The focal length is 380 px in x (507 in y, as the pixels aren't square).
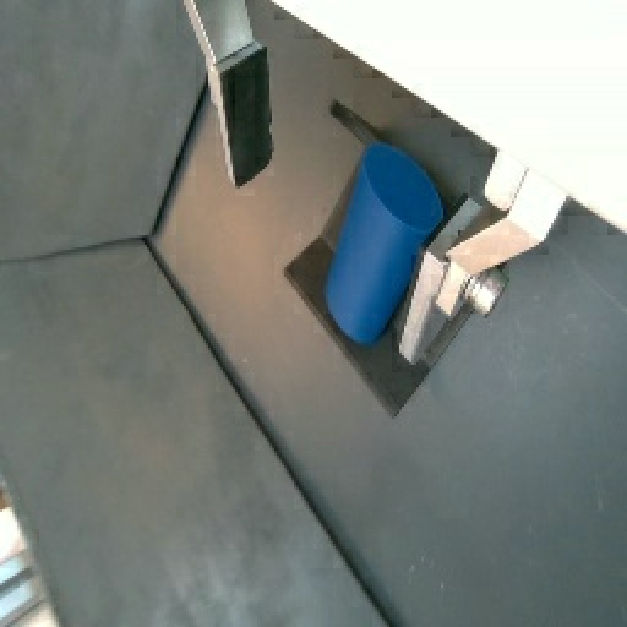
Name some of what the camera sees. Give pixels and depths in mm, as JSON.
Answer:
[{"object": "fixture", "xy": [395, 385], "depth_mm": 274}]

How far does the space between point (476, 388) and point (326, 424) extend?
128mm

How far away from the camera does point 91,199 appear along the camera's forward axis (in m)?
0.410

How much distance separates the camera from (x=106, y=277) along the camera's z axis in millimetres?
425

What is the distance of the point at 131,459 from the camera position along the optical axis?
14.12 inches

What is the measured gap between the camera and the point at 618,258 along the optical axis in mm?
225

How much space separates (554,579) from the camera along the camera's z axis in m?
0.257

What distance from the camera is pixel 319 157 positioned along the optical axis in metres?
0.320

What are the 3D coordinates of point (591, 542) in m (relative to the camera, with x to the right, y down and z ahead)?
(0.184, 0.111, 0.245)

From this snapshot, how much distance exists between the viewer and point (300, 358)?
0.349m

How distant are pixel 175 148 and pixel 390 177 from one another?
0.267 m

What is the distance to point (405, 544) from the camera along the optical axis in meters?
0.312

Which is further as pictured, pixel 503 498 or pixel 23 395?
pixel 23 395

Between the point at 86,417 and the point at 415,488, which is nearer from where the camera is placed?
the point at 415,488

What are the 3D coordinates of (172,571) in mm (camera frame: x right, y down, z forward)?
(-116, 168, 328)

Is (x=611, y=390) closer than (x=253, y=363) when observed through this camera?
Yes

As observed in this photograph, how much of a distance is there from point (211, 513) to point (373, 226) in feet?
0.815

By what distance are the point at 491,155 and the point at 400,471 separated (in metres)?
0.190
